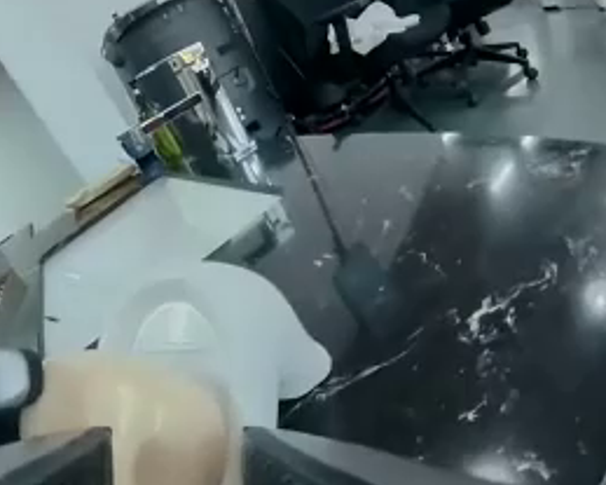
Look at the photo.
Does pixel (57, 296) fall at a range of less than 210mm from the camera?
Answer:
no
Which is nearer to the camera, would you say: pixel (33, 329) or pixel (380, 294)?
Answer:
pixel (380, 294)
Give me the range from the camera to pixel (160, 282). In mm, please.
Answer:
157mm
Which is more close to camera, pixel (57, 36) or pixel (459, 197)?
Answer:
pixel (459, 197)
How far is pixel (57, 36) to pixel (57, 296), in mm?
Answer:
1234mm
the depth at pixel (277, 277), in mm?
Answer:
268mm
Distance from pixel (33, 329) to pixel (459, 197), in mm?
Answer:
477mm
